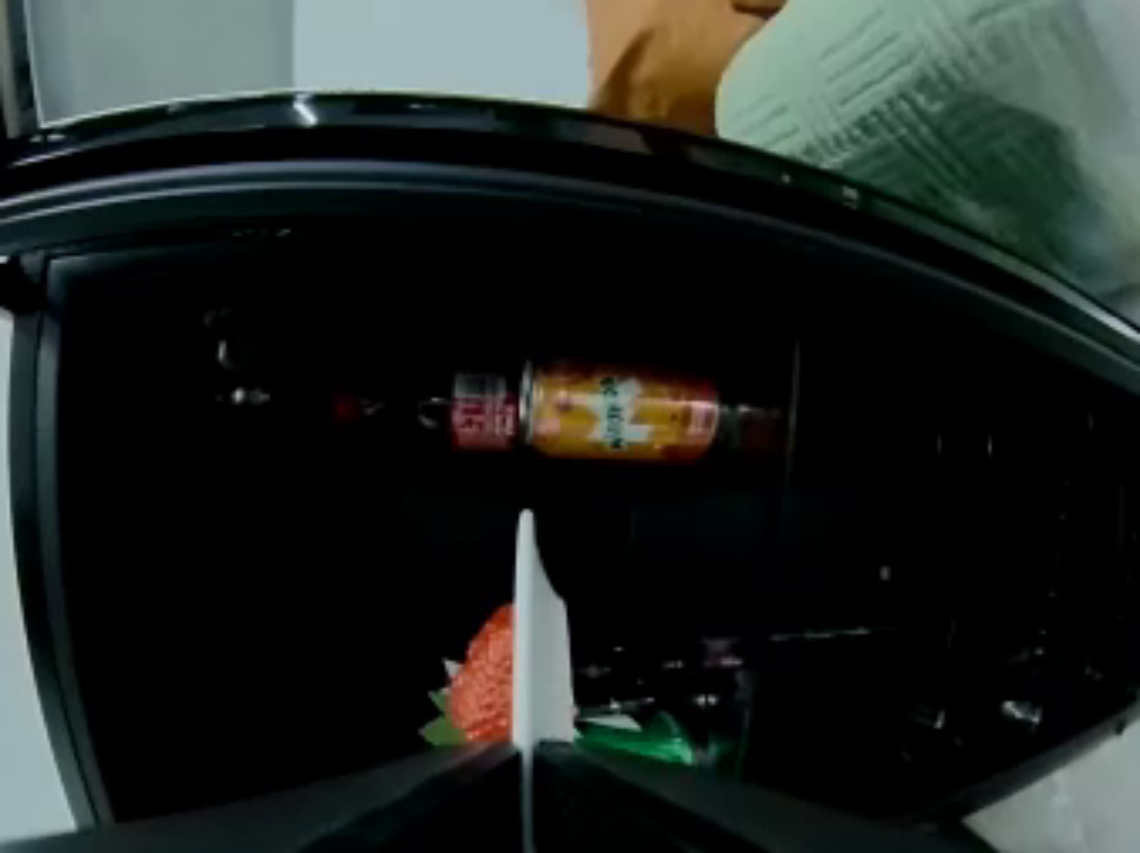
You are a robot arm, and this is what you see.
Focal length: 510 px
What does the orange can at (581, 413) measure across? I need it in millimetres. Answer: about 49 mm
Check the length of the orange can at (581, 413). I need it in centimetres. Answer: about 11.3 cm
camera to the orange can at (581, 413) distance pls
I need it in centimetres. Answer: about 27.3 cm
